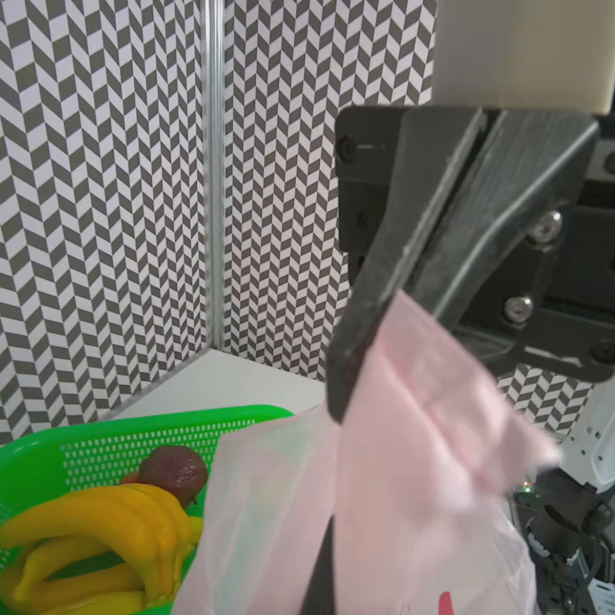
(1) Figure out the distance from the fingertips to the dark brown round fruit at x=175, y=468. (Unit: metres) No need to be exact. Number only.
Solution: 0.42
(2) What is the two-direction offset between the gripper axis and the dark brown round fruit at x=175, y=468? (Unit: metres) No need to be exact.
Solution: left by 0.21, down by 0.25
